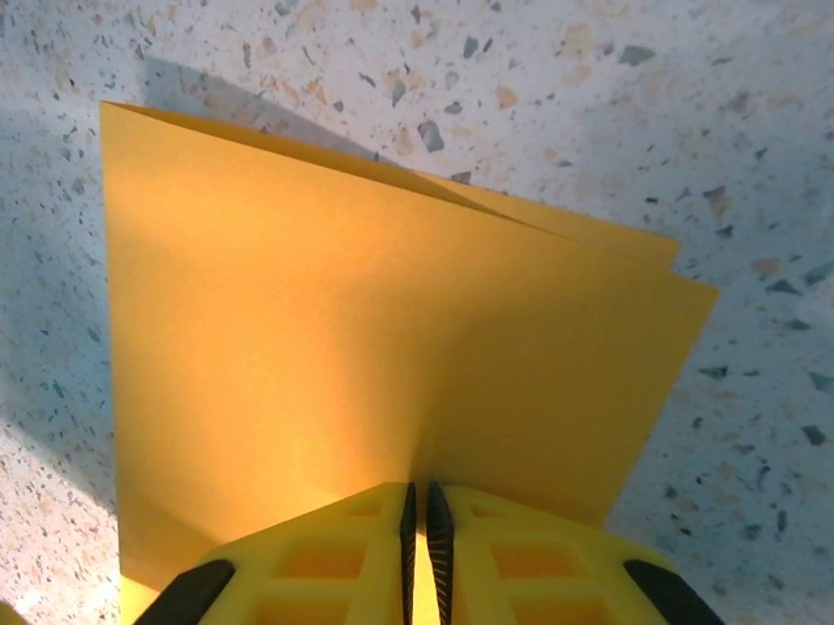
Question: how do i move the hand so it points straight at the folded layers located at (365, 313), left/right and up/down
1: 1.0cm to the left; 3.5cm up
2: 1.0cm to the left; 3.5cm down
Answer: 1

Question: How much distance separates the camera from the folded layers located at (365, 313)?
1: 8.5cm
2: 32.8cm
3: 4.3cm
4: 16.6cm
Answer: 1

